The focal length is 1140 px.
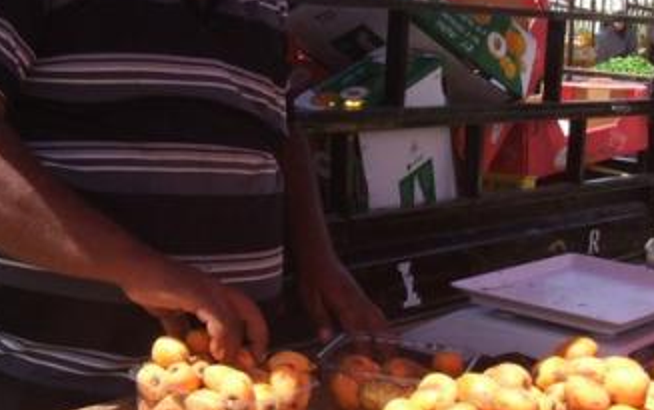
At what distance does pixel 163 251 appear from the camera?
2.45 metres

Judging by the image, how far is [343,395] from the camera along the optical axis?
2.35m

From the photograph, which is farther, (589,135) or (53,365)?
(589,135)

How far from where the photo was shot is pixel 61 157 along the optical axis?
236cm

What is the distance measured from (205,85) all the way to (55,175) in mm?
369

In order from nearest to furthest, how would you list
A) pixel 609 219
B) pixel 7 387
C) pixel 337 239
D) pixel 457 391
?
pixel 457 391 < pixel 7 387 < pixel 337 239 < pixel 609 219

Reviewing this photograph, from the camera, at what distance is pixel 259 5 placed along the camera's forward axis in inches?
105

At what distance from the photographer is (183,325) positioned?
230cm

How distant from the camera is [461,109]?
3.62 m

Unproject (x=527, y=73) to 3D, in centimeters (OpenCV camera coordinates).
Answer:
(71, -47, 410)

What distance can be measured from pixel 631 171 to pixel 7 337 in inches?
136

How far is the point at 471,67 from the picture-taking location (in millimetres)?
3901

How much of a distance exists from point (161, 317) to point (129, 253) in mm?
189

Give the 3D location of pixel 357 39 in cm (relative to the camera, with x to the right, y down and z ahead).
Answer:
(10, -53, 372)

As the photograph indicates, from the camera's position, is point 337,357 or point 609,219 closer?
point 337,357

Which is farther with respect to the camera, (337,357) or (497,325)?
(497,325)

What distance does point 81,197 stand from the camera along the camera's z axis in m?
2.34

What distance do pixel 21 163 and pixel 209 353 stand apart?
49cm

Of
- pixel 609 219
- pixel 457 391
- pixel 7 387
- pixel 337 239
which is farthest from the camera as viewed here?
pixel 609 219

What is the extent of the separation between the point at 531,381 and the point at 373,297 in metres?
1.14

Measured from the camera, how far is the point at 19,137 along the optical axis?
7.50 feet

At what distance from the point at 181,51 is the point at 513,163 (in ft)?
6.54

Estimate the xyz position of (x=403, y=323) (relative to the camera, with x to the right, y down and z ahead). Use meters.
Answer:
(0.22, 0.35, 3.32)
